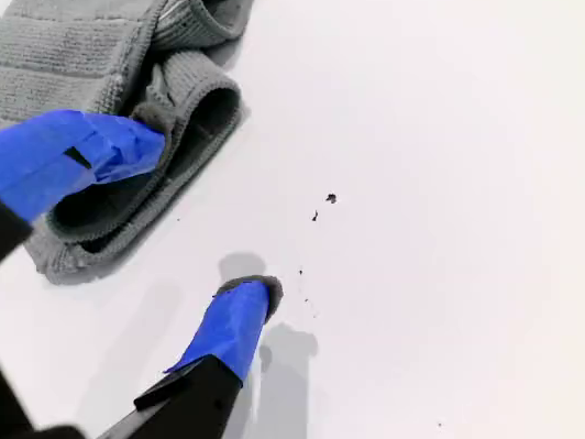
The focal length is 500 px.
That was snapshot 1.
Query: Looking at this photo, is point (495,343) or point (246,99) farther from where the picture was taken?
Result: Point (246,99).
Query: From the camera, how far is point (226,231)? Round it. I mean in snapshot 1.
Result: 17 centimetres.
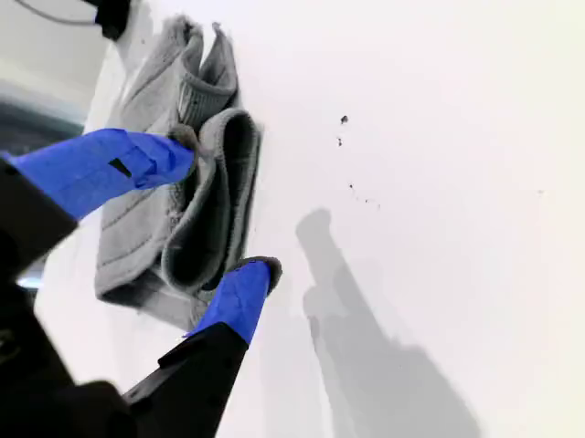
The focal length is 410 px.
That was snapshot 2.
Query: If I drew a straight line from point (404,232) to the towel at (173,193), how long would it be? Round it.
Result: 11 centimetres.
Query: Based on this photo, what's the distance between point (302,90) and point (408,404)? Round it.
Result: 12 centimetres.
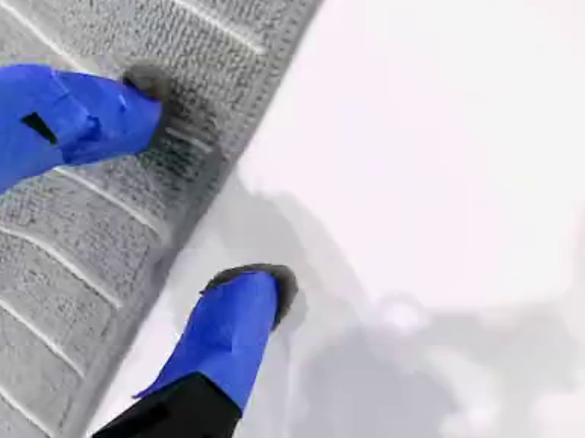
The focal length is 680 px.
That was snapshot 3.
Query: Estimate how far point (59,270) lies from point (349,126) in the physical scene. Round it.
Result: 9 centimetres.
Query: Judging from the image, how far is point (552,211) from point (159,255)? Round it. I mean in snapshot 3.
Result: 10 centimetres.
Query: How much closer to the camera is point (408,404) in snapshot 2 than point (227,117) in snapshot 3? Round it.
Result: 6 centimetres.
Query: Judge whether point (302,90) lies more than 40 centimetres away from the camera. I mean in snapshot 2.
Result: No.
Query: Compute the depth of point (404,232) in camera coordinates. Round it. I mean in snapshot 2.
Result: 12 centimetres.
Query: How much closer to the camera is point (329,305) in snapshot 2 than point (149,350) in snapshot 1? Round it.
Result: 3 centimetres.
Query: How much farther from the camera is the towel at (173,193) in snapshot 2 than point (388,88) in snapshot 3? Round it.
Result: 4 centimetres.
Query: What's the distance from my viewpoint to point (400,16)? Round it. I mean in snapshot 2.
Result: 14 centimetres.
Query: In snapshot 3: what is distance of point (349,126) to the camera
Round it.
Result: 15 centimetres.
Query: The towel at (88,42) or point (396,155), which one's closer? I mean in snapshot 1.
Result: Point (396,155).
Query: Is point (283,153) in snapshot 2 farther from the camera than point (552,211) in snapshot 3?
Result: Yes.
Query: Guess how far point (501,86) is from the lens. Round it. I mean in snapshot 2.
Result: 10 centimetres.
